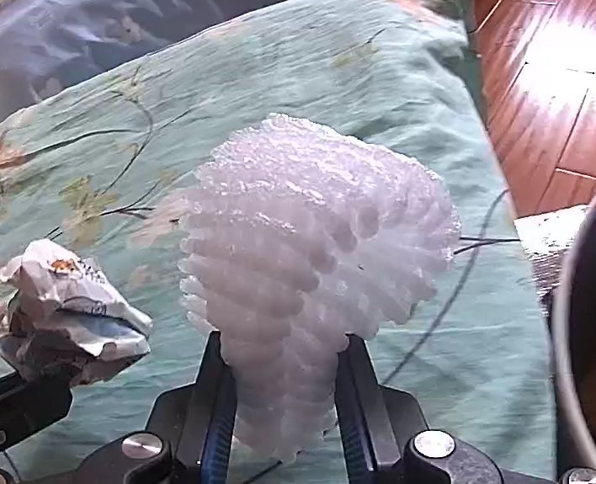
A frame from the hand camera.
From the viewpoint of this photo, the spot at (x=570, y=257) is 7.1 in away.
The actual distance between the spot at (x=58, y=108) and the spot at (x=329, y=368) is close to 18.3 in.
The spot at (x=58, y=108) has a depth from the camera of 18.6 in.
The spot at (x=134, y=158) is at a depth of 13.0 in.
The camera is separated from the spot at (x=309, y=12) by 14.5 in.
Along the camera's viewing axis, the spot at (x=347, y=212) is 4.3 in out.
